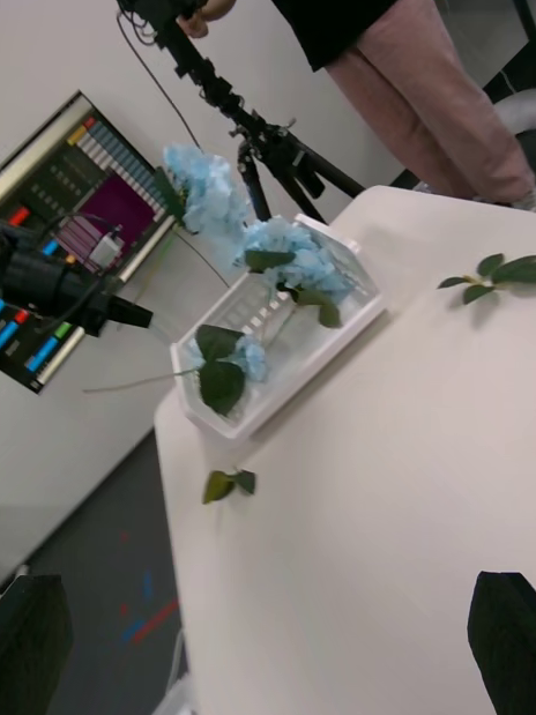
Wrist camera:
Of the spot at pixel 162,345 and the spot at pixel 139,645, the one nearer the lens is the spot at pixel 139,645.
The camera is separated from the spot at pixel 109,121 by 1.91 meters.
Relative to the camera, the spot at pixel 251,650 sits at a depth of 0.51 meters.
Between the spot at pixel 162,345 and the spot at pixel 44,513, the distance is 1.36 meters.
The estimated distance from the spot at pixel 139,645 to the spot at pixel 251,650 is 1.57 meters.
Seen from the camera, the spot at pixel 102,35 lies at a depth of 1.86 meters.
